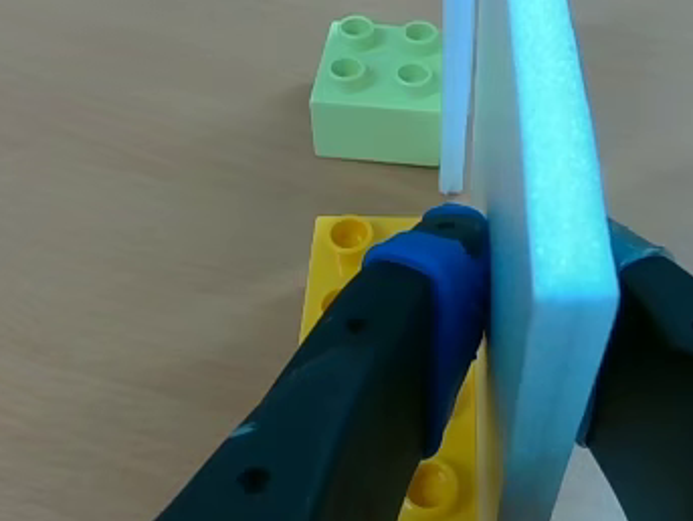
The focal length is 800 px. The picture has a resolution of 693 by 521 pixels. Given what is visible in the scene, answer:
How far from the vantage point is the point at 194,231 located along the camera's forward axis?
0.189 meters

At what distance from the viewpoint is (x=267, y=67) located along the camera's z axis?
0.222m

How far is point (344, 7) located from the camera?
23.9 cm

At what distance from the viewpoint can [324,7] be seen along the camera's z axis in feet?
0.785

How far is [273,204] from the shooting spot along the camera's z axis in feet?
0.634

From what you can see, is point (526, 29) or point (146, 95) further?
point (146, 95)

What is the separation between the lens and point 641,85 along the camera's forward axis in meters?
0.219

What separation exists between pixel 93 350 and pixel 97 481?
1.11 inches

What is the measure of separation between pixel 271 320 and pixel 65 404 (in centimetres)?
4.3

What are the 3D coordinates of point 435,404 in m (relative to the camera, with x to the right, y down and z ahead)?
(0.012, 0.019, 0.106)

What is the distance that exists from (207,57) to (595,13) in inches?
4.71

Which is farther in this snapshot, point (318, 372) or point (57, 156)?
point (57, 156)

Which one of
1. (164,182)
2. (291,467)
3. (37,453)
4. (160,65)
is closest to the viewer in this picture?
(291,467)

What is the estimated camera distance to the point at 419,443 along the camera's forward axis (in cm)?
10.7

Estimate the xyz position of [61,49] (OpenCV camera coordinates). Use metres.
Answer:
(-0.078, -0.059, 0.227)

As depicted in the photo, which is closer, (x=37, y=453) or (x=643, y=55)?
(x=37, y=453)

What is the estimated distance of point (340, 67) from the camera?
19.1 cm

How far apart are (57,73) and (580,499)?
17.1 centimetres

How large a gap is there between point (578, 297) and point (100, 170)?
158 mm

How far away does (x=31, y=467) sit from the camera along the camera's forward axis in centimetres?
15.7

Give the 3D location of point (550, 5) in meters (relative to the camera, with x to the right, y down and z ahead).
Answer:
(0.022, -0.028, 0.083)

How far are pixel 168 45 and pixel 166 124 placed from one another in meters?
0.032

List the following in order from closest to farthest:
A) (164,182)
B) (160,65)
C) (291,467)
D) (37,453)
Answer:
(291,467)
(37,453)
(164,182)
(160,65)
